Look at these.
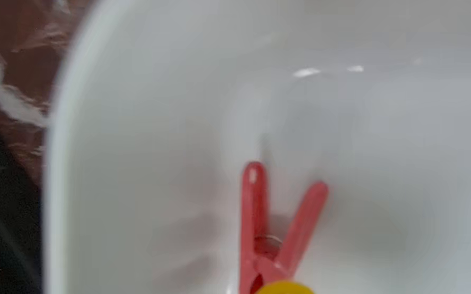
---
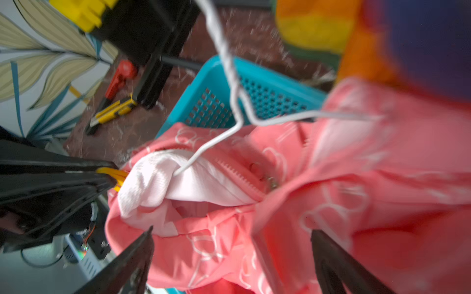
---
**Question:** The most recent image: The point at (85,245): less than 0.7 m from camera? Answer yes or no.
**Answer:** yes

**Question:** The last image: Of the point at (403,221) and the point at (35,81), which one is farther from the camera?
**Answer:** point at (35,81)

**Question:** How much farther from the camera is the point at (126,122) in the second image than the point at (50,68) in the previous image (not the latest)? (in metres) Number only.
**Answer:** 0.242

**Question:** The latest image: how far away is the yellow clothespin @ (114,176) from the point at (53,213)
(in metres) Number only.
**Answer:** 0.055

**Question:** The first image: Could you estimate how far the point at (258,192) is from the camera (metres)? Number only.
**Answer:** 0.126

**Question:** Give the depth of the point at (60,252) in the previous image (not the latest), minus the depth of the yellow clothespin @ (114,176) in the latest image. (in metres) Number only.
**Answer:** -0.054

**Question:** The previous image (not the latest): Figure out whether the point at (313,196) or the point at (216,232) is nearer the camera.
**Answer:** point at (313,196)

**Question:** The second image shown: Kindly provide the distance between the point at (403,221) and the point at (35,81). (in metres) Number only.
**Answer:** 0.752

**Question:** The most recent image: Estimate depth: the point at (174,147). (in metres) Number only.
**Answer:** 0.156

